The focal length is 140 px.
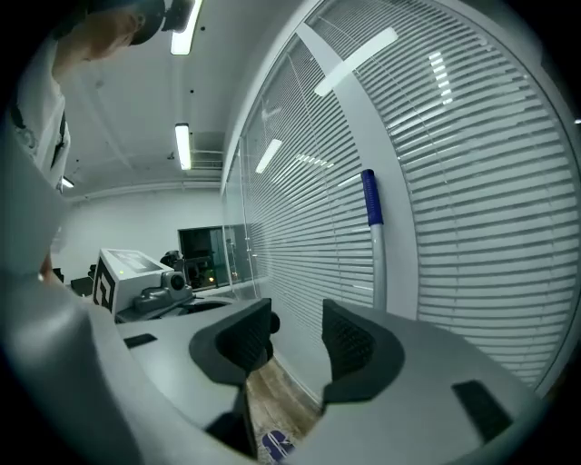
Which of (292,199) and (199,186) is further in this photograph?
(199,186)

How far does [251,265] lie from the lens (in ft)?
4.351

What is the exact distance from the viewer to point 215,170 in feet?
9.975

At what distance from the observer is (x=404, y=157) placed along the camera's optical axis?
23.7 cm

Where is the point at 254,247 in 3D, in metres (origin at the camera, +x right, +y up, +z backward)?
(-0.347, -0.134, -1.169)

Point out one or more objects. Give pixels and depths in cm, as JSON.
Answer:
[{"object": "handle", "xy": [376, 258], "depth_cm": 24.6}]

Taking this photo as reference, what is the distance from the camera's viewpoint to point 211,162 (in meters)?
2.925

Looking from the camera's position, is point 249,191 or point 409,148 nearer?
point 409,148

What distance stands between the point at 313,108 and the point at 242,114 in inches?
55.11

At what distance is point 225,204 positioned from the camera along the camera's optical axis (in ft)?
8.795

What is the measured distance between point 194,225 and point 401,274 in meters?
4.219

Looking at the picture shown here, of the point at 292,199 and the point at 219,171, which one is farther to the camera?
the point at 219,171

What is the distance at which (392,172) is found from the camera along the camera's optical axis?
263 mm

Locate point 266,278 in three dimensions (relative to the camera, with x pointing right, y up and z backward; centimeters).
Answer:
(-21.5, -35.8, -101.9)

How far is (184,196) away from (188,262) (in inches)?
71.33

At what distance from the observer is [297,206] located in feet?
1.951

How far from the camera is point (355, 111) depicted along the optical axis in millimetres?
303

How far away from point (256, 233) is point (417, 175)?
105.6 centimetres
